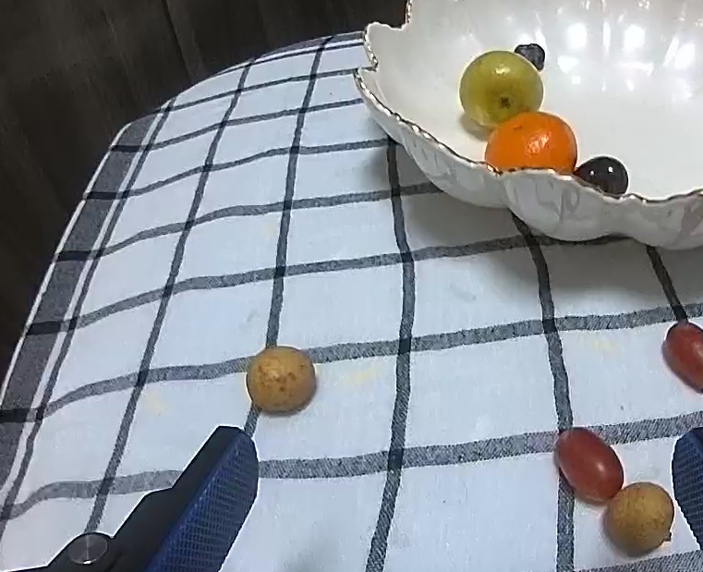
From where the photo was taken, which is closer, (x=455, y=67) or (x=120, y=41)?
(x=455, y=67)

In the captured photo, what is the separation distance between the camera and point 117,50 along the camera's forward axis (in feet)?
1.661

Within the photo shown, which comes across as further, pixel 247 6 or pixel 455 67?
pixel 247 6

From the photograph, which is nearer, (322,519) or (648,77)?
(322,519)

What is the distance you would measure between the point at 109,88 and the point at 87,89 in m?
0.025

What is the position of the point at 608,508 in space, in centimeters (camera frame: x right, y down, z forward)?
(8.0, 7.3, 15.9)

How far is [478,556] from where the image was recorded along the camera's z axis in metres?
0.169

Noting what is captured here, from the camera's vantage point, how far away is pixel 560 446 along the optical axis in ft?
0.589

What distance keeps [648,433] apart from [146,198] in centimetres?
31.8

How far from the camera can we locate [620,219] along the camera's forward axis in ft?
0.652

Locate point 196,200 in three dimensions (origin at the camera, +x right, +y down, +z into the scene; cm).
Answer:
(-9.7, -5.2, 34.1)

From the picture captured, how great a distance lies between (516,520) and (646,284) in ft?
0.416

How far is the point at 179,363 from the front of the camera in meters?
0.253

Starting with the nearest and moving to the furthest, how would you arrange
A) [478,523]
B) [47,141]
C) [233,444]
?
[233,444] < [478,523] < [47,141]

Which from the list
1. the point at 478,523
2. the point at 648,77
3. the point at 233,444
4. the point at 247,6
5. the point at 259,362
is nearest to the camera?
the point at 233,444

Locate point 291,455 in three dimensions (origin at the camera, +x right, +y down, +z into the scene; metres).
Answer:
(-0.025, 0.064, 0.211)

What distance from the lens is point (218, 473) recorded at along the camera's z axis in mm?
97

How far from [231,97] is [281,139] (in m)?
0.097

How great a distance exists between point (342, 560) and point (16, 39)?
0.512 metres

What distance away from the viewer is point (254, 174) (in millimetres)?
344

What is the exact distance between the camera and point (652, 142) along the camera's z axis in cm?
29.1

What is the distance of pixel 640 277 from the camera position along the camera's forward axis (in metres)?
0.236

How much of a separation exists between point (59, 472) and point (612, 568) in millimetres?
226
